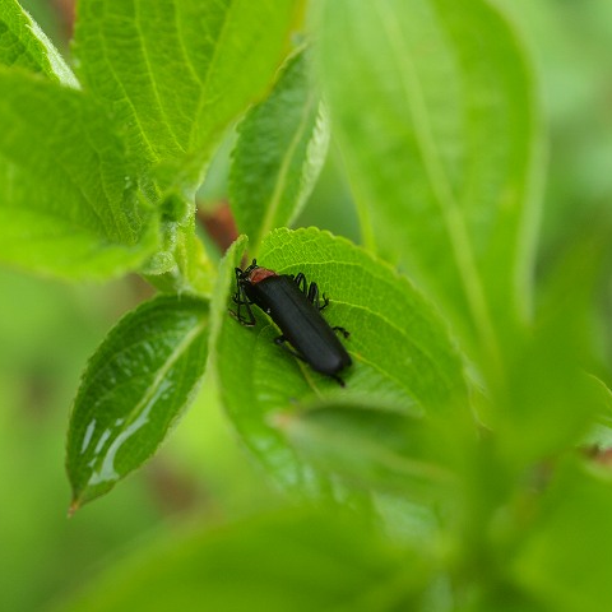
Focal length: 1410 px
The green leaf at (375, 348) is how far from the camera?
Answer:
8.4 centimetres
So how far is point (263, 23) from the green leaf at (375, 348)?
Answer:
2.0 centimetres
Camera distance of the beetle wing case?
Answer:
9.6 centimetres
From where this photo was taken, how far away is point (232, 35)?
Answer:
8.0 centimetres
Point (232, 35) to the beetle wing case at (300, 323), how far?
Answer:
2.3 centimetres
Please tell me the depth of point (126, 106) as seen from the camera.
Answer:
8.5 centimetres
How far into the scene is point (91, 268), counting from the camera?
Answer:
7.5 centimetres
Length of the straight line joining point (126, 106) and point (91, 268)?
Answer:
1.4 centimetres
